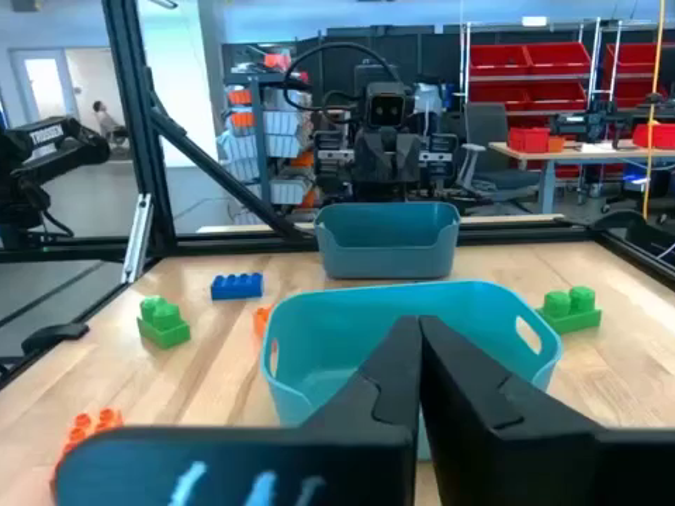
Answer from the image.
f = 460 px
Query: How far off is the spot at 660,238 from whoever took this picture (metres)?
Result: 2.91 m
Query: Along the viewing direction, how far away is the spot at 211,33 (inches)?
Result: 173 in
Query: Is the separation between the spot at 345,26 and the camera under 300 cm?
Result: no
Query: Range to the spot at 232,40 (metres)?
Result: 4.43 m
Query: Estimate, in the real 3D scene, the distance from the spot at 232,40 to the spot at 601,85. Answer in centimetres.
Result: 364 cm
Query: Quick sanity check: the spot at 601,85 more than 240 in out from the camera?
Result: no
